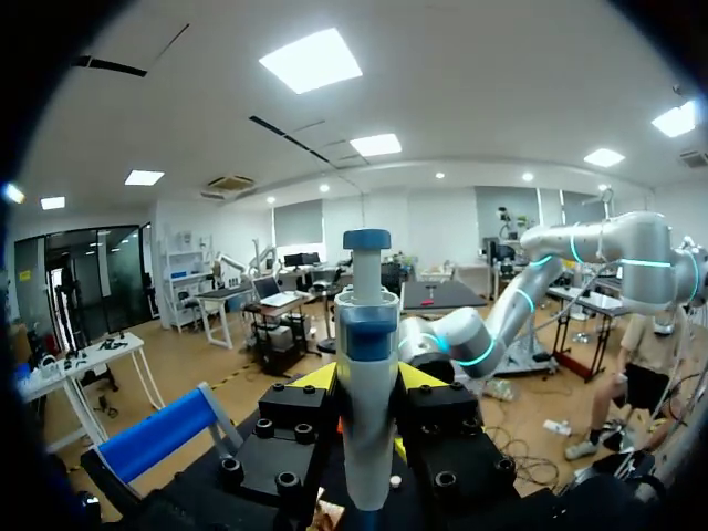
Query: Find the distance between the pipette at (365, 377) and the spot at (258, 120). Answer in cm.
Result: About 260.4 cm.
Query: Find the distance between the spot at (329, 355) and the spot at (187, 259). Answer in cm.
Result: About 368.8 cm.
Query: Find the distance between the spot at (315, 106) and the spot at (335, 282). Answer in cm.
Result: About 195.1 cm.
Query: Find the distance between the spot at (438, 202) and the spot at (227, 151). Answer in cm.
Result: About 427.6 cm.
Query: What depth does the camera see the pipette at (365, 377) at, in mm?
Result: It's about 77 mm away.
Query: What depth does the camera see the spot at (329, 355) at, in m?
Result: The spot at (329, 355) sits about 2.583 m away.
